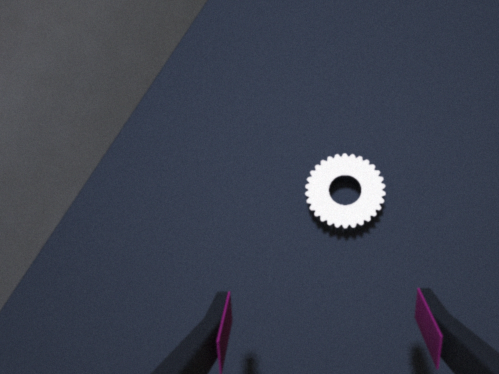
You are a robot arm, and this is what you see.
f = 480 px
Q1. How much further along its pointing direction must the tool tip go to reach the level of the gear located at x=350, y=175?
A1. approximately 6.7 cm

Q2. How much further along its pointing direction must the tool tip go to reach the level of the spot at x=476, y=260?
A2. approximately 4.5 cm

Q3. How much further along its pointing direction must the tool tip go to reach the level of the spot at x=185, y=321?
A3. approximately 3.7 cm

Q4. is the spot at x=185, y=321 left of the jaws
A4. yes

